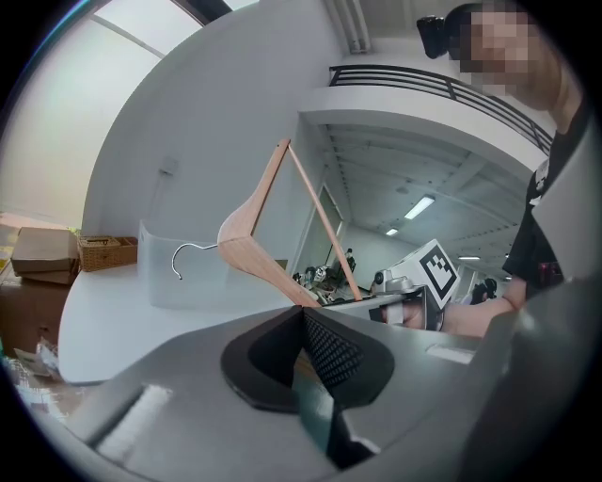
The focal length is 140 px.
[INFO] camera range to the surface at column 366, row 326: 0.07 m
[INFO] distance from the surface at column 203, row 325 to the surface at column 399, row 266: 0.55 m
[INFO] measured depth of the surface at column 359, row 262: 4.96 m
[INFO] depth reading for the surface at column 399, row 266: 0.16 m
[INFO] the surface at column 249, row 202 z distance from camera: 0.19 m
